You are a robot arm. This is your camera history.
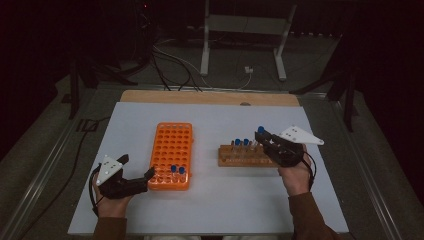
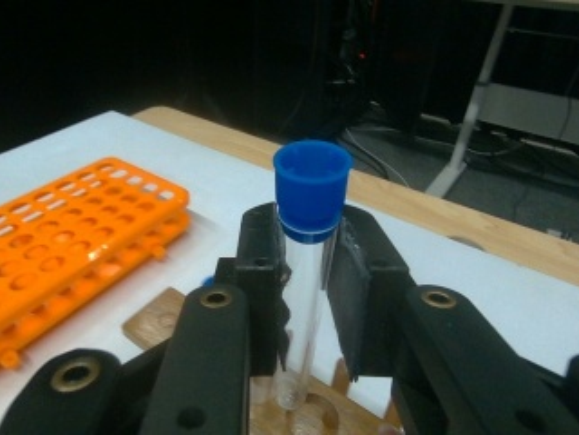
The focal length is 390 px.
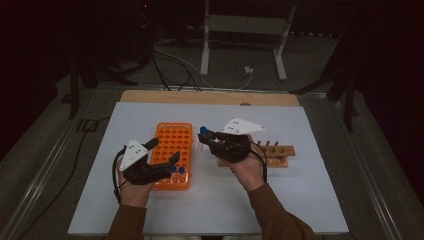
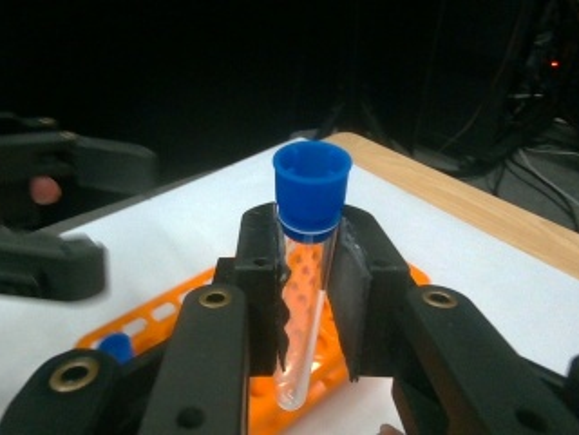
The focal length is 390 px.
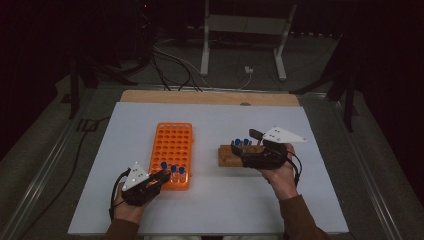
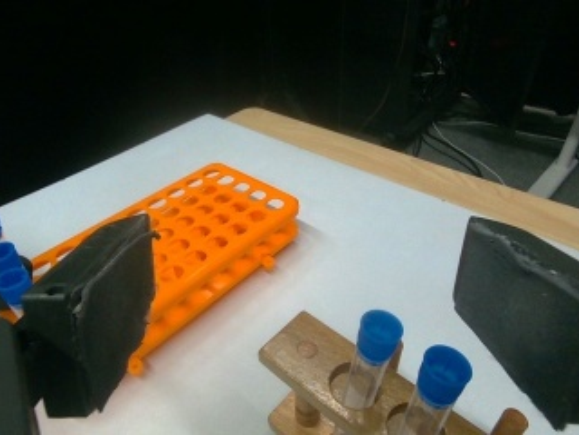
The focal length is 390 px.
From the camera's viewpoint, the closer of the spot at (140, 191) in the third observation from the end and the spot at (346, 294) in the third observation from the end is the spot at (346, 294) in the third observation from the end.
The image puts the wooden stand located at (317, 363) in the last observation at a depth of 0.6ft.
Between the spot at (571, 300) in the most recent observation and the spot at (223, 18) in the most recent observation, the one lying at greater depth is the spot at (223, 18) in the most recent observation.
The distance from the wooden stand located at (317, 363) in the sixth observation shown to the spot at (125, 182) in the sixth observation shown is 1.3ft.
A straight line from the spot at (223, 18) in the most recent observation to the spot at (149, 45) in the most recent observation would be 1.2ft long.
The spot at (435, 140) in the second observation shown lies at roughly 6.6ft from the camera.
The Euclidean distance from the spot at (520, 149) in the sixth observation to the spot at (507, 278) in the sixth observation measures 6.3ft.
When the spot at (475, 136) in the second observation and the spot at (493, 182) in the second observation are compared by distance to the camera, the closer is the spot at (493, 182) in the second observation.
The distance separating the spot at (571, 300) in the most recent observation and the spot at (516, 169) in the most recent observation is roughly 5.9ft.
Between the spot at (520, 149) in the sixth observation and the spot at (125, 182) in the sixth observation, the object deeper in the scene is the spot at (520, 149) in the sixth observation.
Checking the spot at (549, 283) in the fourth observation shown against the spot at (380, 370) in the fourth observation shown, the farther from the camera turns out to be the spot at (549, 283) in the fourth observation shown.
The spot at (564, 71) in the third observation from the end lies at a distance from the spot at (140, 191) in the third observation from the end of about 6.9ft.
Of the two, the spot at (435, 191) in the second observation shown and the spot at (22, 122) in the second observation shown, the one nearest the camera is the spot at (22, 122) in the second observation shown.
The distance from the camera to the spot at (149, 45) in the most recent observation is 4.0ft.
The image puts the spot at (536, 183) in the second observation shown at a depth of 5.6ft.
